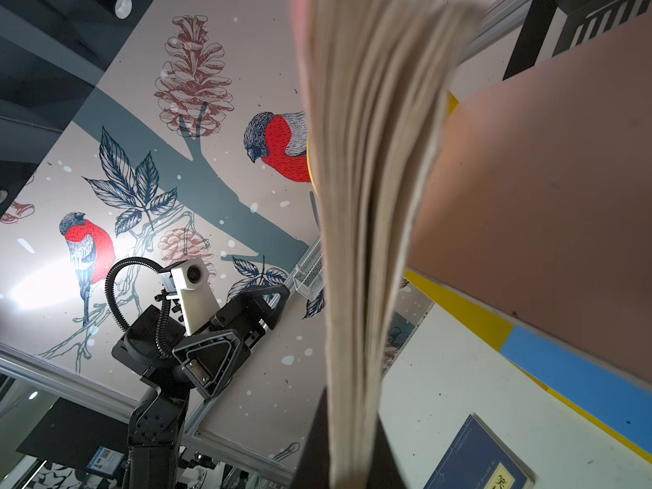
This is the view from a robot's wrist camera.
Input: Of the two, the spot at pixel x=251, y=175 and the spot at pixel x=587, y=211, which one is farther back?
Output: The spot at pixel x=251, y=175.
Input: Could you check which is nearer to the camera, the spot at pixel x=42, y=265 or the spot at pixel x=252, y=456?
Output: The spot at pixel x=42, y=265.
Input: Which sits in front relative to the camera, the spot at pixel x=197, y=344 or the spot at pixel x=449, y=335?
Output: The spot at pixel x=197, y=344.
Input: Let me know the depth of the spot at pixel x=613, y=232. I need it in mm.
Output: 110 mm.
